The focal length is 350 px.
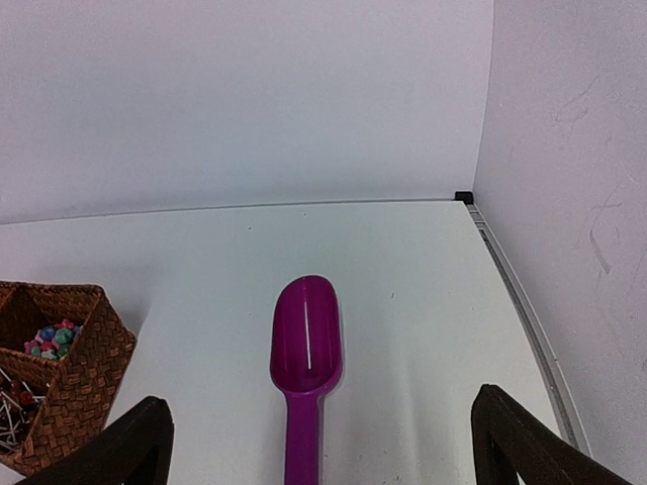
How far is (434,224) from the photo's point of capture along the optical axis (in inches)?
18.25

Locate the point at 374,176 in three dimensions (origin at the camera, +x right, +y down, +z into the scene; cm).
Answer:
(9.1, -10.4, 53.0)

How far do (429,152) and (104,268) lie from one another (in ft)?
1.686

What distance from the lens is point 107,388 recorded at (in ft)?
0.885

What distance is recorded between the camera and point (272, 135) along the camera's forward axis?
49.6cm

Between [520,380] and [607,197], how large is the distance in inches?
7.10

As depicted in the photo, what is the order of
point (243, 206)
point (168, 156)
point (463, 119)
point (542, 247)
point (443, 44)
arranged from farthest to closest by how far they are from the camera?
point (243, 206), point (168, 156), point (463, 119), point (443, 44), point (542, 247)

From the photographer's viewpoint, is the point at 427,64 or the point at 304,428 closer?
the point at 304,428

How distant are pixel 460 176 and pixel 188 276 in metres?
0.434

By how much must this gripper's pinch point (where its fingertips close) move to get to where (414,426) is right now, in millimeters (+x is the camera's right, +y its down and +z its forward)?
(81, 97, 155)

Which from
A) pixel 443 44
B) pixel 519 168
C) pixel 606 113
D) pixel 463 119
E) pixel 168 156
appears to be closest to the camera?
pixel 606 113

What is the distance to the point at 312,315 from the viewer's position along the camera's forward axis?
303mm

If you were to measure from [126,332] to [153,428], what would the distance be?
11.45 inches

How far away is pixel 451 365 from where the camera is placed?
0.292 meters

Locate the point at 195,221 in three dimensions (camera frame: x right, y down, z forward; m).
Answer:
(-0.188, -0.033, 0.519)

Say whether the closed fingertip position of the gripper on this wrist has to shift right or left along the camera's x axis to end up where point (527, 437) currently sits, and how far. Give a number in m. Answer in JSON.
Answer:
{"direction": "right", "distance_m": 0.050}

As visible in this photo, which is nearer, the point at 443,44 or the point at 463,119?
the point at 443,44

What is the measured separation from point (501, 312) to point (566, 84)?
0.246 m

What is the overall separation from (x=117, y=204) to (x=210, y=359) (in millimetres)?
419

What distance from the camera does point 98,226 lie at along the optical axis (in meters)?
0.533

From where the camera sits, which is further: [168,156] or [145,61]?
[168,156]

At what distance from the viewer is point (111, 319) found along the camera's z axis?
0.297 m

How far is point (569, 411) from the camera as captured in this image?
230 millimetres

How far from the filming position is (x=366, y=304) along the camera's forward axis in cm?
36.2

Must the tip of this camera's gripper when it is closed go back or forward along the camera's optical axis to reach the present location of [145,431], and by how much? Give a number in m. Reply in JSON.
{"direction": "back", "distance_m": 0.020}

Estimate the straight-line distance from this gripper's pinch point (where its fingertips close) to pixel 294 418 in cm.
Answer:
15.5

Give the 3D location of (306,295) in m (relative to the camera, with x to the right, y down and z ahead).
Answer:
(-0.009, 0.047, 0.312)
